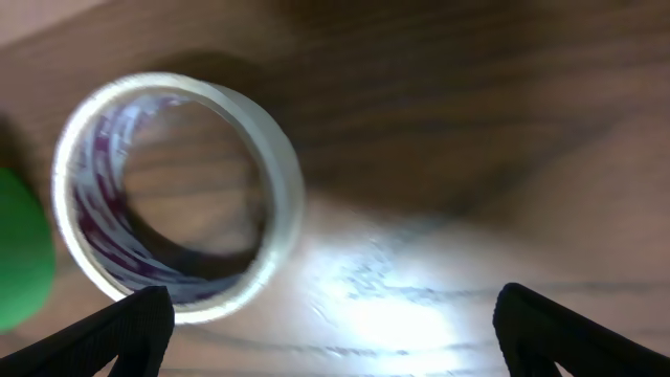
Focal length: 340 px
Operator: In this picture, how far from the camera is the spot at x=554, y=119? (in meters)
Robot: About 0.118 meters.
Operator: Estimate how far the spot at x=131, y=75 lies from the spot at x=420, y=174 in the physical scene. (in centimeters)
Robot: About 12.4 centimeters.
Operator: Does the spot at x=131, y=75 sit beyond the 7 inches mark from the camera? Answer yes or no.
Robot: No.
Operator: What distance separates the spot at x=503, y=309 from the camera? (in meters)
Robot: About 0.090 meters.
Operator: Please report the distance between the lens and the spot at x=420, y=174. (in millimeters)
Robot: About 128 millimeters.
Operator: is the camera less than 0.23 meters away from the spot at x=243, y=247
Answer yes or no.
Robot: Yes.
